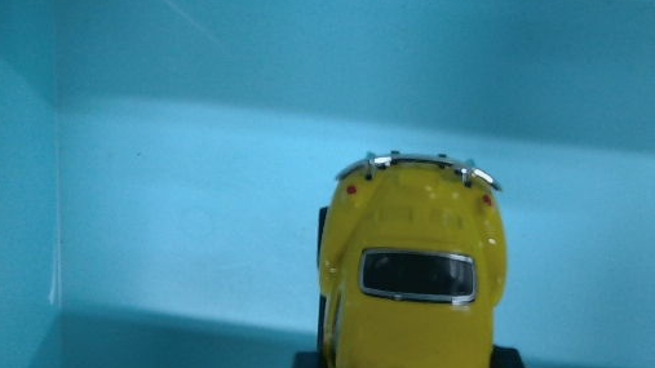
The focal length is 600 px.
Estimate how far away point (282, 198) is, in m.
0.256
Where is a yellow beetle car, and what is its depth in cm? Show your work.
Pixel: (412, 244)
Opposite edges: (320, 314), (492, 318)
Size in the image = √((492 − 320)² + (318 − 314)²) = 172 px
Actual size ≈ 3.9 cm
Distance = focal length × actual size / size in the image = 600 × 3.9 / 172 = 13.6 cm
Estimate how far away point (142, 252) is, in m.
0.267
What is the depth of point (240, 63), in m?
0.242
